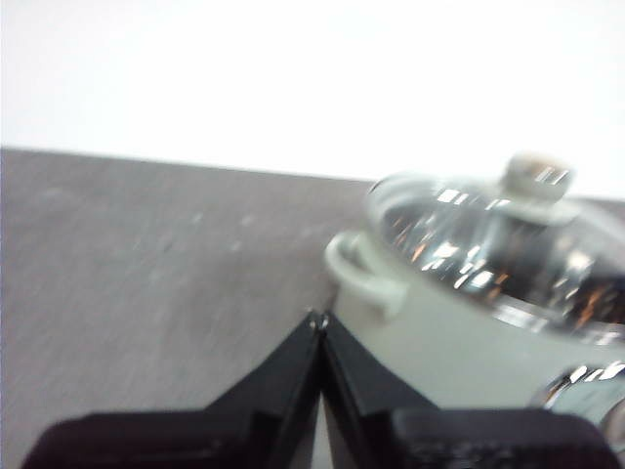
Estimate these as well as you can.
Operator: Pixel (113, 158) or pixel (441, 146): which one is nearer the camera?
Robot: pixel (113, 158)
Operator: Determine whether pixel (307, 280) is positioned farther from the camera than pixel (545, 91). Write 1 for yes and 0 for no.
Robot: 0
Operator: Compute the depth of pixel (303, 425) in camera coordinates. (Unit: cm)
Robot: 9.9 cm
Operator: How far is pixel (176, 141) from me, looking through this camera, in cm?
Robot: 74.5 cm
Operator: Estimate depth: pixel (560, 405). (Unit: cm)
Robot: 25.8 cm
